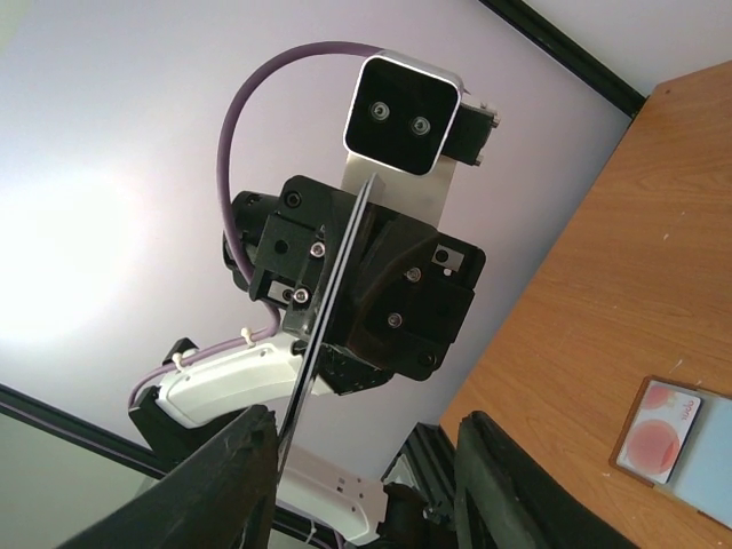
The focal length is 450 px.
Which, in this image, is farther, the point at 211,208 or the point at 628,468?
the point at 211,208

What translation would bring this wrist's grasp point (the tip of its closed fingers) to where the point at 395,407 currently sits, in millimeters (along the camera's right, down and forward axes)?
(57, 233, 784)

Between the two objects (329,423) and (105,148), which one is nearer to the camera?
(105,148)

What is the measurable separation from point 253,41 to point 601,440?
0.755 metres

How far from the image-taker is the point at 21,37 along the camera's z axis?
26.56 inches

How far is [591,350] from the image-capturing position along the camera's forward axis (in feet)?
1.881

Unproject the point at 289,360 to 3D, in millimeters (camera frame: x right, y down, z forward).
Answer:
(-60, 71, 358)

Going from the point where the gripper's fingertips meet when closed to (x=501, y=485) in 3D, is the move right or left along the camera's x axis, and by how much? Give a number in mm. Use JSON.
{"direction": "right", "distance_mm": 19}

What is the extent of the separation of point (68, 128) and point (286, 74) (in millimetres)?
358

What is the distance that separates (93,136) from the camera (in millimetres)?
710

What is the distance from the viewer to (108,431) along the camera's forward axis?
0.796 meters

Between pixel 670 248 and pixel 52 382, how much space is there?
97.2 centimetres

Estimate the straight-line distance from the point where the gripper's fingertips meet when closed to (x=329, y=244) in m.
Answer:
0.075

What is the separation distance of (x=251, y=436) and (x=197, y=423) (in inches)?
15.42

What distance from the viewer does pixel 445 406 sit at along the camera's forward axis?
891mm

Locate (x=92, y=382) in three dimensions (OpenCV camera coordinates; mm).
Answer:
(-480, 193, 778)

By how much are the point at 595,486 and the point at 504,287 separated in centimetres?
44.6

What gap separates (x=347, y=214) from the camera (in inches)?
6.80

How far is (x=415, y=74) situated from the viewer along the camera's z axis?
17.6cm

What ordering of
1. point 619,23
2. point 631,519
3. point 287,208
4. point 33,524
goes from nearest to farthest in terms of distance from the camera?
1. point 287,208
2. point 631,519
3. point 619,23
4. point 33,524

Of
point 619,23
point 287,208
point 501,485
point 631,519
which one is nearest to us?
point 501,485

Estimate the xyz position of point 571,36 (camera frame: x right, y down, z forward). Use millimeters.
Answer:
(364, -418, 782)

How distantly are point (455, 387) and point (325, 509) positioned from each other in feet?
1.467

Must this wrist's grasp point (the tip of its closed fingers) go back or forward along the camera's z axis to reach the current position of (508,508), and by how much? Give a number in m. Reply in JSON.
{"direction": "back", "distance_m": 0.032}

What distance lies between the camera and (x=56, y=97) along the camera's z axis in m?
0.694

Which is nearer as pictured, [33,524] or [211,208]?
[211,208]

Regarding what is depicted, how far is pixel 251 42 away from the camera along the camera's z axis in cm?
72.6
